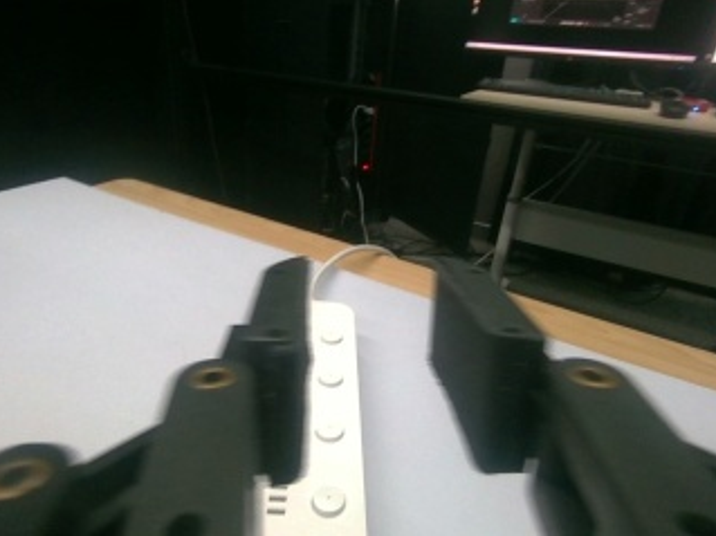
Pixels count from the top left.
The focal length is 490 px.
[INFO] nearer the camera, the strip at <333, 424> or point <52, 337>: strip at <333, 424>
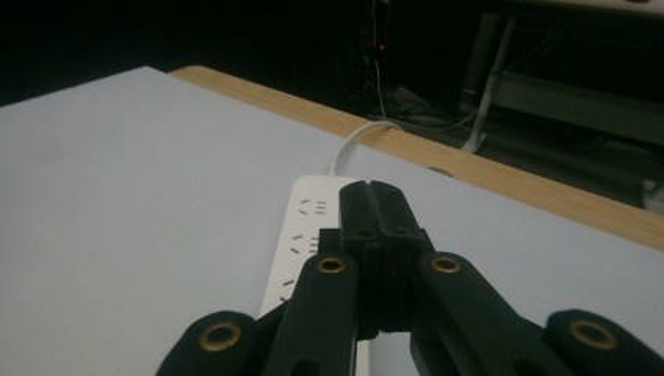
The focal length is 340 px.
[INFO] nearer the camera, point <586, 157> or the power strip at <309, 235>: power strip at <309, 235>
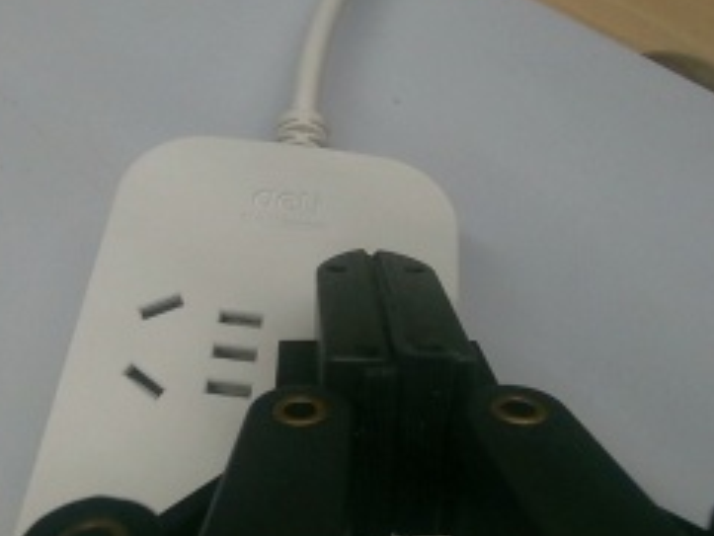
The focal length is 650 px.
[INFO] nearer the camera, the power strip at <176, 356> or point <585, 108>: power strip at <176, 356>
